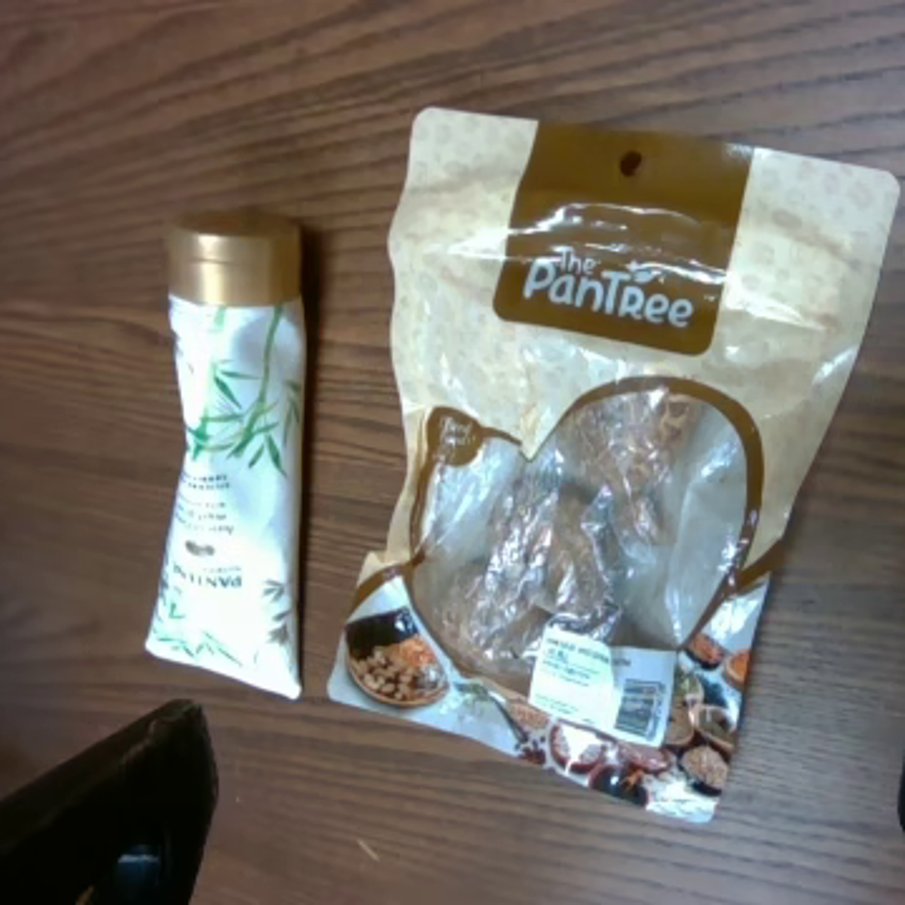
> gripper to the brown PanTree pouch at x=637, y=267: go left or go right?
Right.
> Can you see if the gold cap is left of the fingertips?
yes
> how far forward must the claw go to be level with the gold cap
0.218 m.
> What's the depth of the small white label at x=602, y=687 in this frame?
Maybe 0.284 m.
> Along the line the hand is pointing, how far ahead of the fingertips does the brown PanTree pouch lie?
The brown PanTree pouch: 0.182 m.
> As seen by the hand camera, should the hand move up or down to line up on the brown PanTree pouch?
Shift up.
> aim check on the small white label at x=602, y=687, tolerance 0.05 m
no
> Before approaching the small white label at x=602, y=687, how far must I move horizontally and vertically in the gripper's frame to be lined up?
Move the gripper 0.016 m to the right and 0.122 m down.
